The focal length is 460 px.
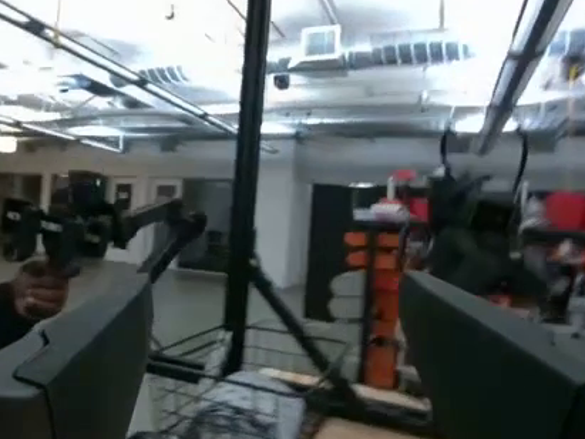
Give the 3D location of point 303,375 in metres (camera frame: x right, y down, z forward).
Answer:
(0.017, 0.282, 0.851)

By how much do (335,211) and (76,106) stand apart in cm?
300.6

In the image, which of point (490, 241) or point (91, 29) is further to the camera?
point (91, 29)

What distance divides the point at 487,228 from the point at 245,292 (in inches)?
16.56

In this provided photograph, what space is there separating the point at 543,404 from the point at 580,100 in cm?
460.7

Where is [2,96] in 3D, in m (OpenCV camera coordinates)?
(-2.963, -1.261, 4.311)

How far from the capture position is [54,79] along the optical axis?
13.448ft

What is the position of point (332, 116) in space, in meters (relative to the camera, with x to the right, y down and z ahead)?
(0.378, -1.034, 4.691)

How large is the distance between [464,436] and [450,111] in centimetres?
470.6

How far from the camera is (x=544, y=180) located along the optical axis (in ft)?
14.506

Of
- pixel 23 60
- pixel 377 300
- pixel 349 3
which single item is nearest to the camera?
pixel 377 300

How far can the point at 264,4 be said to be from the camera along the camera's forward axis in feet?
2.549

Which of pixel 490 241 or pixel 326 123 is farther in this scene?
pixel 326 123

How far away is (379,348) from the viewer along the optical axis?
9.103 feet

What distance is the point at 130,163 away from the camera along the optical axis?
5062mm

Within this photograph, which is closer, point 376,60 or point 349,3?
point 349,3

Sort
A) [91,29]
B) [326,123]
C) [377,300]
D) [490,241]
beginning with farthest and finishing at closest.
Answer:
[326,123] → [91,29] → [377,300] → [490,241]

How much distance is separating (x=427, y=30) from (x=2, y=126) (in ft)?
13.778

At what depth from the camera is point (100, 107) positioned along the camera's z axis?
4705 millimetres

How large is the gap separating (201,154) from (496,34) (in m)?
2.986

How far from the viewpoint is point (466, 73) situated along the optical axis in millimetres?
3718

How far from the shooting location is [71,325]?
0.073 metres

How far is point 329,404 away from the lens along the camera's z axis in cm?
77.0
